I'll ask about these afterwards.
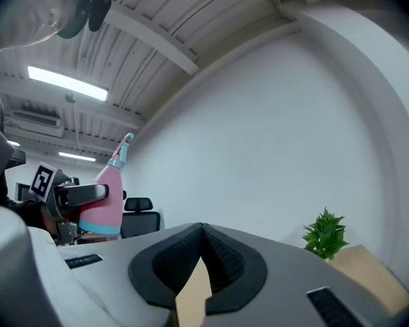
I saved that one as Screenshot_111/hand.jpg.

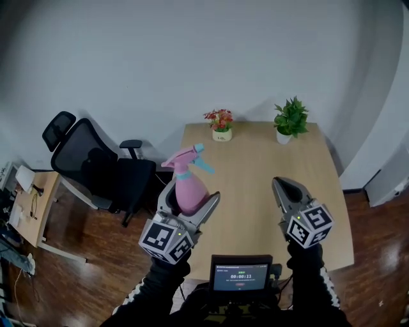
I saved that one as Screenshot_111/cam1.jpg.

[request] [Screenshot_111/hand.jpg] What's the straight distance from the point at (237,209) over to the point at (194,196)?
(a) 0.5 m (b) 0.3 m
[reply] (a)
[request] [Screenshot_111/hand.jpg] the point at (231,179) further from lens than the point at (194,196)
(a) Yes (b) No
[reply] (b)
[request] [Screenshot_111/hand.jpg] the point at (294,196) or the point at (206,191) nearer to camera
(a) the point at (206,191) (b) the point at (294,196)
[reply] (b)
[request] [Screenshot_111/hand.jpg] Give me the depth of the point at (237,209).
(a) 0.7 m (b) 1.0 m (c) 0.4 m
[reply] (b)
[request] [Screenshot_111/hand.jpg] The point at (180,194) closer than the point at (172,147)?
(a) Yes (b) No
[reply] (a)
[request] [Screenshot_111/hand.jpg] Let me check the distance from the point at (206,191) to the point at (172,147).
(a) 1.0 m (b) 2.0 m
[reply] (a)
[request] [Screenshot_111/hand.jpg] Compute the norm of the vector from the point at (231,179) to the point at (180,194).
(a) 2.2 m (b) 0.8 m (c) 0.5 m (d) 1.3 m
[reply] (b)
